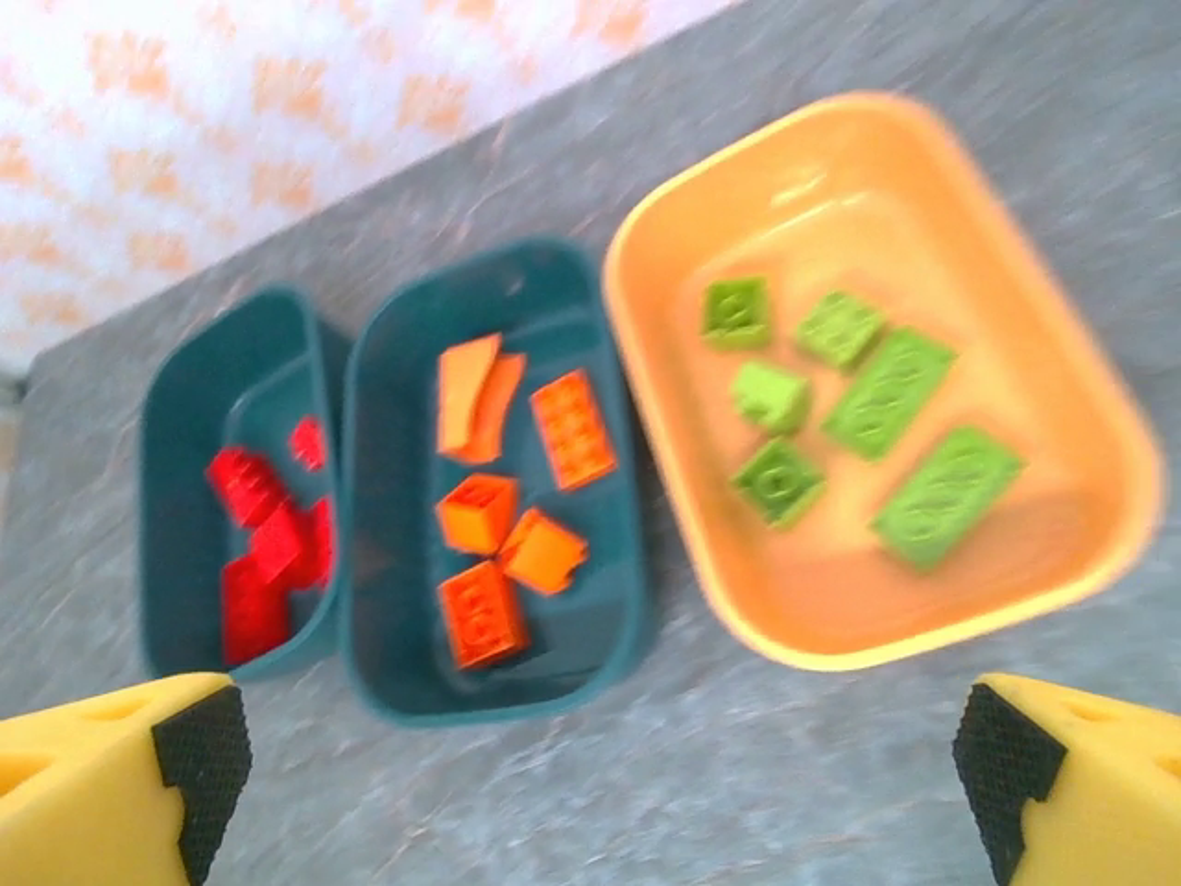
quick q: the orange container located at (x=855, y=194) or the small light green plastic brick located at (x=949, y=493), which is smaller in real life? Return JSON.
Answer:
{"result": "small light green plastic brick"}
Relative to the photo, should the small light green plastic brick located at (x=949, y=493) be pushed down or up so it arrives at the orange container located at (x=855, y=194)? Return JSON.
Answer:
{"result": "up"}
